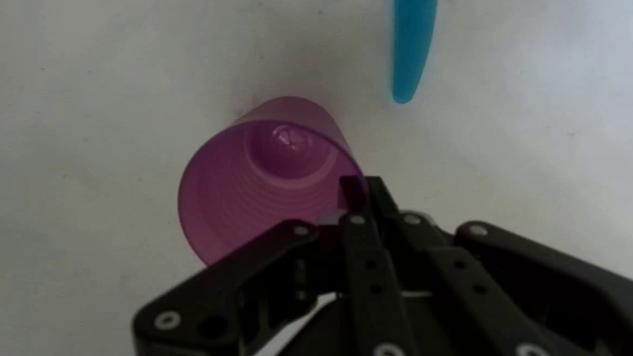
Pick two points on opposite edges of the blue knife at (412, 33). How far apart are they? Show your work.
Actual span ≈ 2.1 cm
Edges: (391, 33), (433, 33)
Span in the image = 433 − 391 = 42 px
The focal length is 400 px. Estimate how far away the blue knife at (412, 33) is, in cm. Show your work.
Distance from the camera = focal length × actual span ÷ span in the image = 400 × 2.1 ÷ 42 = 20.0 cm
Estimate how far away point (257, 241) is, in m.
0.115
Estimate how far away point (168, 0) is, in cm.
20.0
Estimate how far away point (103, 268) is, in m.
0.276
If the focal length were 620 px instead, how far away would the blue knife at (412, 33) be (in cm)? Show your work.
Distance from the camera = focal length × actual span ÷ span in the image = 620 × 2.1 ÷ 42 = 31.0 cm
